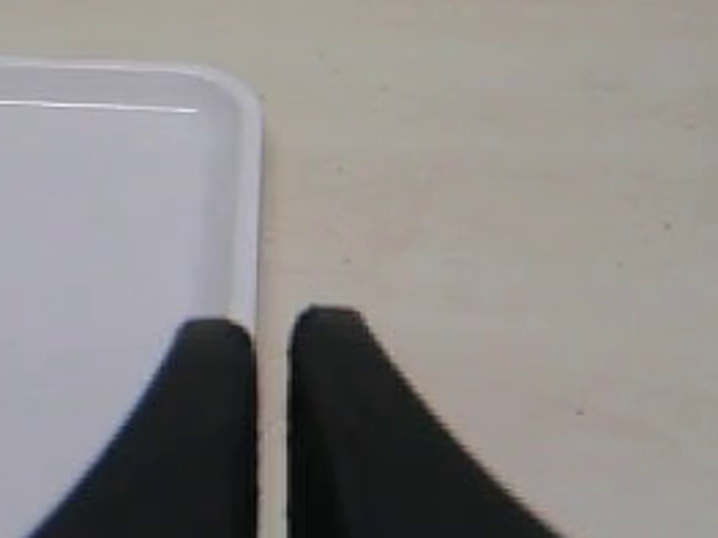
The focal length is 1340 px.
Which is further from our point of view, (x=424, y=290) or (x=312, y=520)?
(x=424, y=290)

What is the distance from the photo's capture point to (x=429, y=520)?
0.08 metres

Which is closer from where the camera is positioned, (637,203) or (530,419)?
(530,419)

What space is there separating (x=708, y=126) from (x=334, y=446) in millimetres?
404

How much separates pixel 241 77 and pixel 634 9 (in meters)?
0.16

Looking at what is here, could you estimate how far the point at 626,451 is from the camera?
0.36 metres

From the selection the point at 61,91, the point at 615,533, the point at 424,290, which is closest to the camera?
the point at 615,533

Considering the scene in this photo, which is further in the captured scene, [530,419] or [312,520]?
[530,419]

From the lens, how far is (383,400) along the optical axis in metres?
0.10

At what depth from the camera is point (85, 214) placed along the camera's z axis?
16.32 inches

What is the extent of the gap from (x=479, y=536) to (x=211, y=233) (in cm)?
33.5

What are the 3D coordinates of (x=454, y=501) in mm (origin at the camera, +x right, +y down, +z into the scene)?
(6, 14, 85)

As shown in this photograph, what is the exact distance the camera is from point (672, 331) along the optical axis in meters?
0.40

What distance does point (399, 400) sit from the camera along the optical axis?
0.326ft

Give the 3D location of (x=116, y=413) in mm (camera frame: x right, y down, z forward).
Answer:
(-64, 38, 358)

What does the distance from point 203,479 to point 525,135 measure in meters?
0.39

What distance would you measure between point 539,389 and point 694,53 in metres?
0.19

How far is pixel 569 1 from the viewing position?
53.3cm

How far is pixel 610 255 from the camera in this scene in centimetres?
42.0

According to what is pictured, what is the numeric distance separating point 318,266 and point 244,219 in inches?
1.02

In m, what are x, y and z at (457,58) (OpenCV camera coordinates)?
(0.036, -0.077, 0.496)

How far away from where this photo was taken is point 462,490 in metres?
0.09

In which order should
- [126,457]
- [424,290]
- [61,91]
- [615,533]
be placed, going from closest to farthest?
[126,457] → [615,533] → [424,290] → [61,91]
